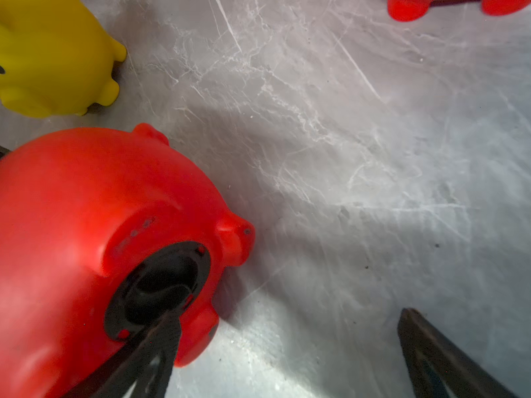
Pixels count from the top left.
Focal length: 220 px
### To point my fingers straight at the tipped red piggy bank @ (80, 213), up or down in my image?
up

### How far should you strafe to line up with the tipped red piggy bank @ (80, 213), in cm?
6.7 to the left

